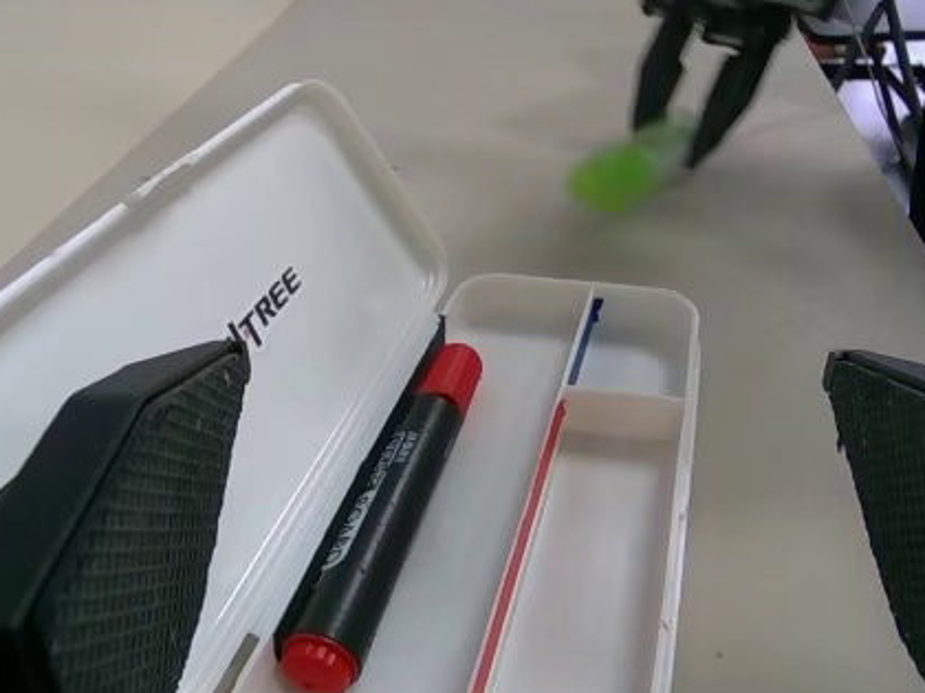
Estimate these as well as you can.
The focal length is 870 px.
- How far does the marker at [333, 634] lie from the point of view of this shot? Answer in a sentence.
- In this image, the depth of the marker at [333, 634] is roughly 189mm.
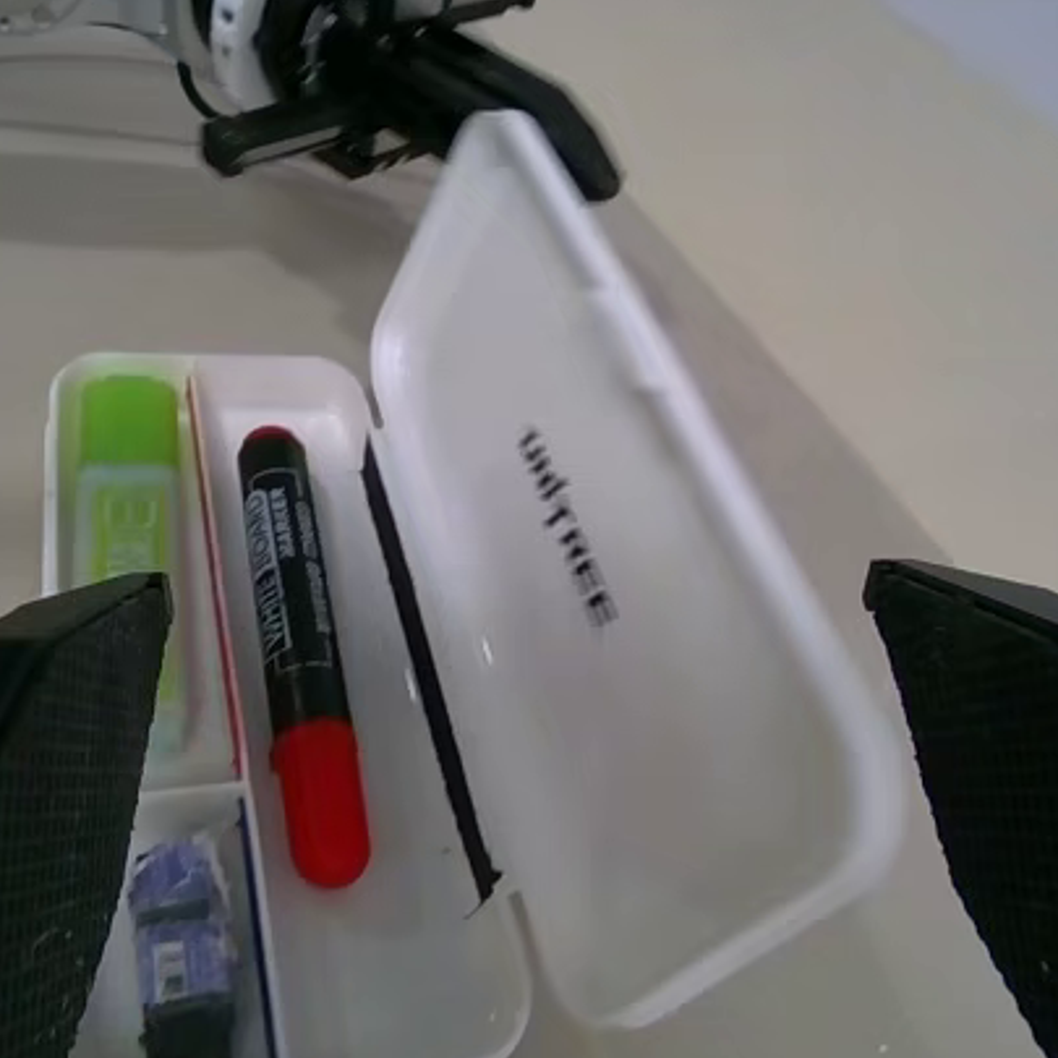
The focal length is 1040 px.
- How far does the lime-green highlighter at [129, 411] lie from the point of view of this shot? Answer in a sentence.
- In this image, the depth of the lime-green highlighter at [129, 411] is roughly 282mm.
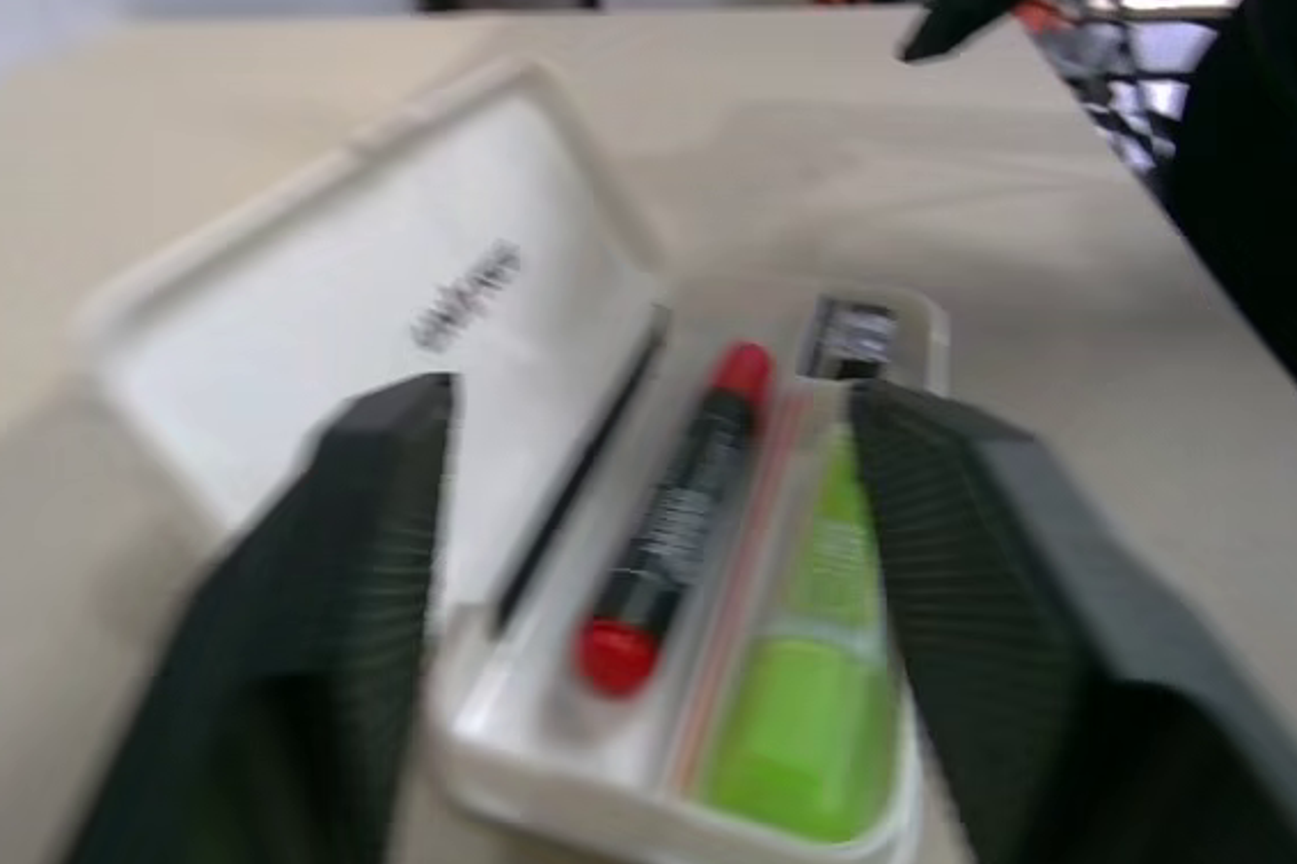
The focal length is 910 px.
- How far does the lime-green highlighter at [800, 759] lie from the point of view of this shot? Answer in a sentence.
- In this image, the depth of the lime-green highlighter at [800, 759] is roughly 152mm.
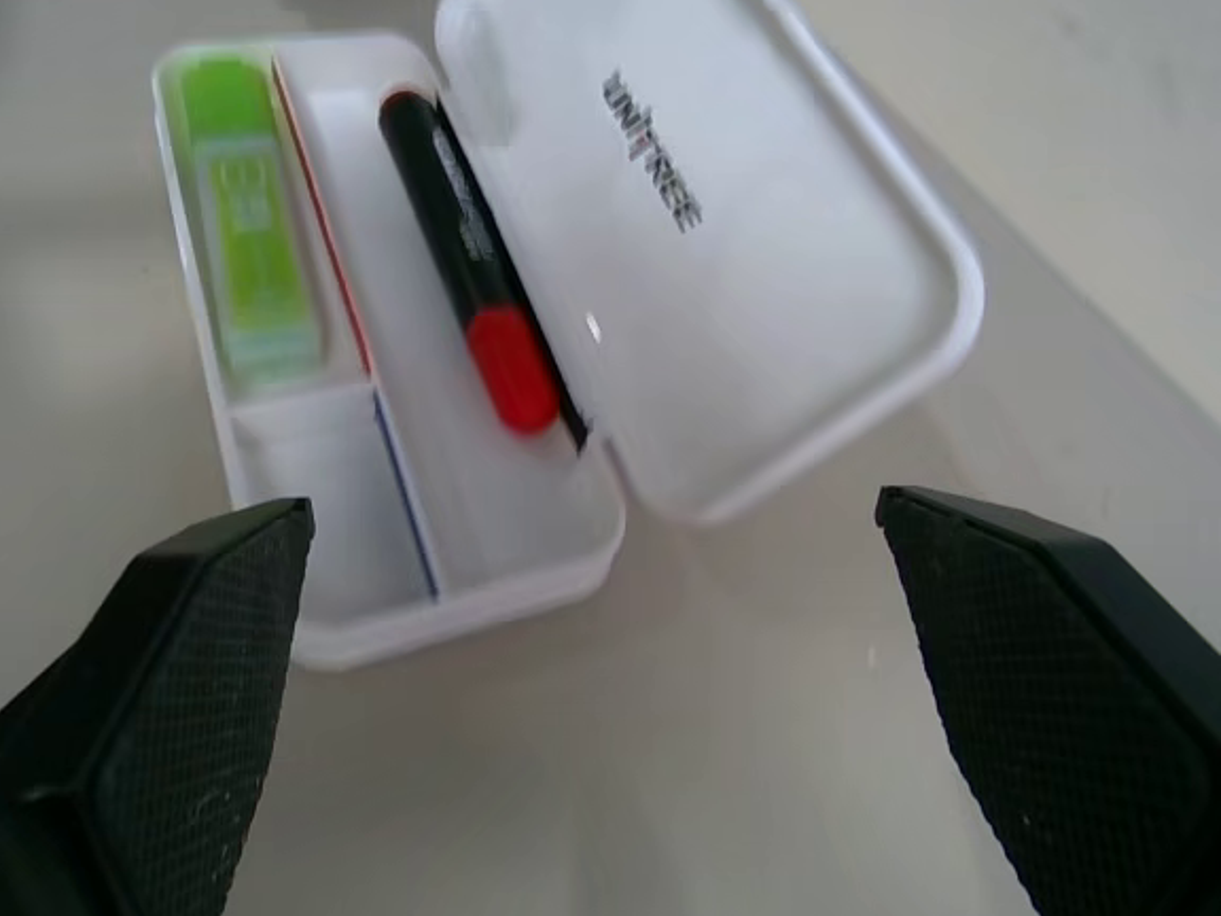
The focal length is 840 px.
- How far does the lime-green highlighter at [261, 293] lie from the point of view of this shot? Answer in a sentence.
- In this image, the depth of the lime-green highlighter at [261, 293] is roughly 228mm.
